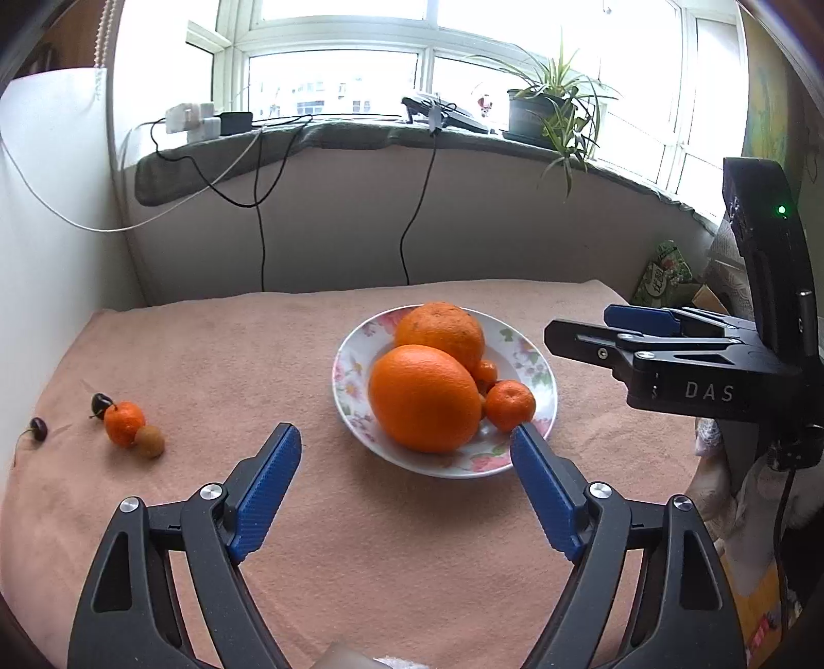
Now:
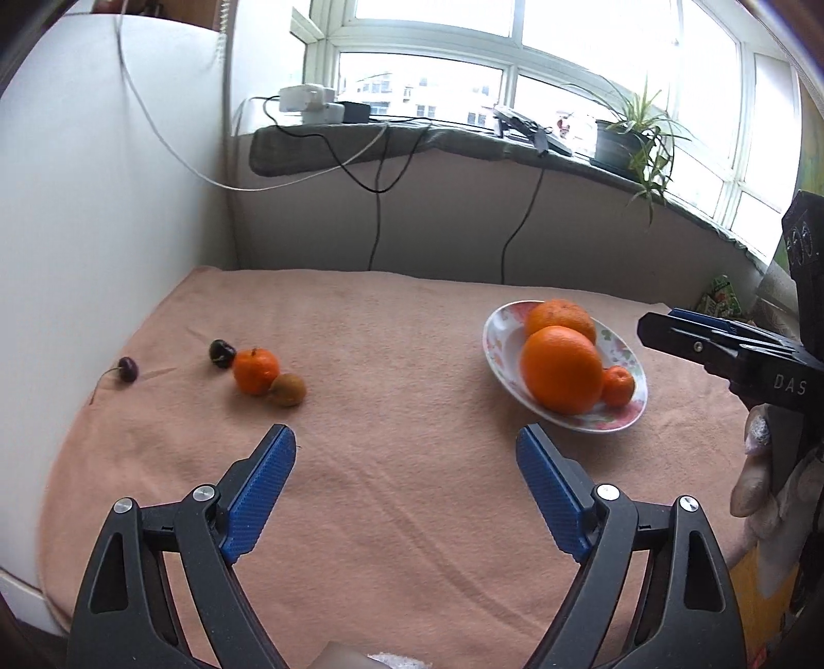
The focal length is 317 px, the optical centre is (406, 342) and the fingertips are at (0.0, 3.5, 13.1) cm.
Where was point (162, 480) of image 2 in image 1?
[67, 533]
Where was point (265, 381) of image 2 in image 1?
[128, 435]
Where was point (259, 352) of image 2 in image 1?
[121, 406]
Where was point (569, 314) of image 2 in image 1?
[440, 322]
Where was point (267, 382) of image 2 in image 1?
[130, 435]
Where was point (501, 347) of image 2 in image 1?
[361, 371]
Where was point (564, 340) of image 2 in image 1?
[412, 366]
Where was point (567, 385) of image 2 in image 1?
[424, 421]
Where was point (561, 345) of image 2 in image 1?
[405, 374]
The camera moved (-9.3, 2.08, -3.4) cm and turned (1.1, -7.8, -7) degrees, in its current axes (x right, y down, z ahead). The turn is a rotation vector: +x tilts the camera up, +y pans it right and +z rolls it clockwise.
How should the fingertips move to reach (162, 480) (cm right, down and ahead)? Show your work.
Same point in image 1: (67, 533)
Lens distortion: too large to triangulate
Estimated depth ≈ 16.5 cm
Right of the camera ≈ -17.9 cm
Down from the camera ≈ 10.1 cm
Offset = (right, down, depth) - fingertips = (-17.9, 10.1, 16.5) - (0.0, 3.5, 13.1) = (-17.9, 6.6, 3.4) cm
Is that point where the fingertips would close? no
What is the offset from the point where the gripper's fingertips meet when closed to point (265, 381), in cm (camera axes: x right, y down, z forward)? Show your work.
Same point in image 1: (128, 435)
Lens distortion: too large to triangulate
Estimated depth ≈ 23.5 cm
Right of the camera ≈ -11.2 cm
Down from the camera ≈ 3.1 cm
Offset = (right, down, depth) - fingertips = (-11.2, 3.1, 23.5) - (0.0, 3.5, 13.1) = (-11.2, -0.4, 10.4) cm
Is that point where the fingertips would close? no
